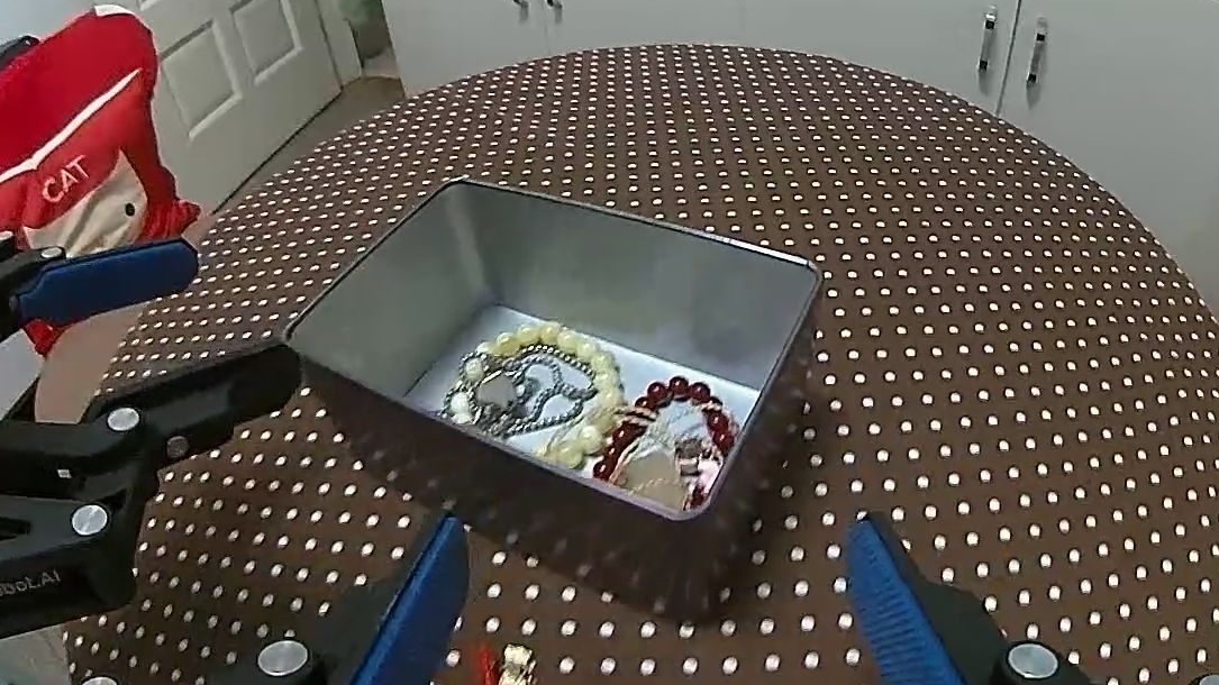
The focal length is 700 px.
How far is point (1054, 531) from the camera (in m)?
0.201
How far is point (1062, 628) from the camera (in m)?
0.179
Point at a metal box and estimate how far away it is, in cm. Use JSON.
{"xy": [478, 262], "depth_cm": 27.0}
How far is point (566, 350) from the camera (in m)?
0.266
